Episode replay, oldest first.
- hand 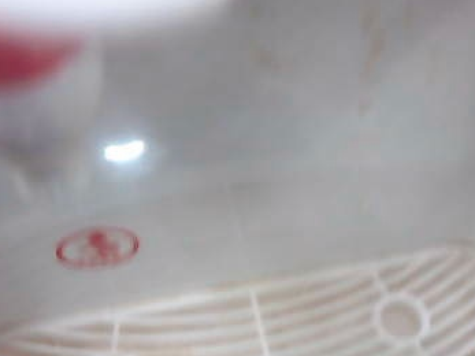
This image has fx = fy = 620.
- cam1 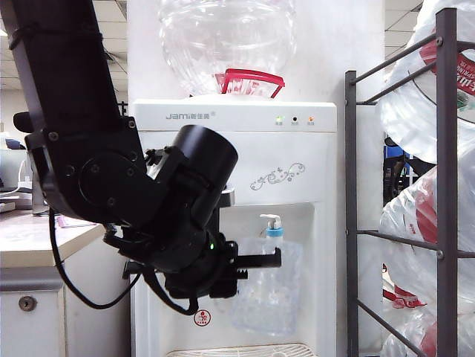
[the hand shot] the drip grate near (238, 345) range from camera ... 25.2 centimetres
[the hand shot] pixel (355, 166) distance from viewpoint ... 20.5 centimetres
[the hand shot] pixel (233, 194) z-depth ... 20.6 centimetres
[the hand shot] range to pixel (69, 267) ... 22.4 centimetres
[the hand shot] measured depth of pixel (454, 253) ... 27.4 centimetres
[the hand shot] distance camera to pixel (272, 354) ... 25.0 centimetres
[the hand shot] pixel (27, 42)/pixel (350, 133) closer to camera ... pixel (27, 42)
